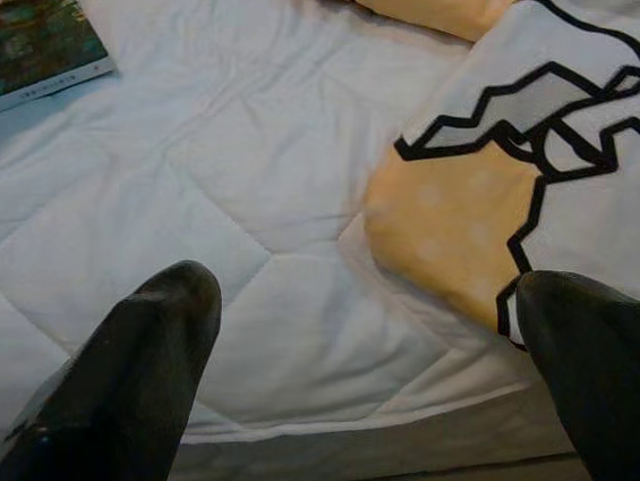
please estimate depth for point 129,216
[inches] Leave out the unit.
10.1
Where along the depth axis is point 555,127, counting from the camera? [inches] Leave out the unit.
9.0
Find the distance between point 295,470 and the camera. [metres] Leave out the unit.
0.347
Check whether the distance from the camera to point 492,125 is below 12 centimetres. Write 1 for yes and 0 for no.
0
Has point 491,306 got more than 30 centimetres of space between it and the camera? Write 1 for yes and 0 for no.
0
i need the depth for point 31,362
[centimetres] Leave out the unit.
24.3
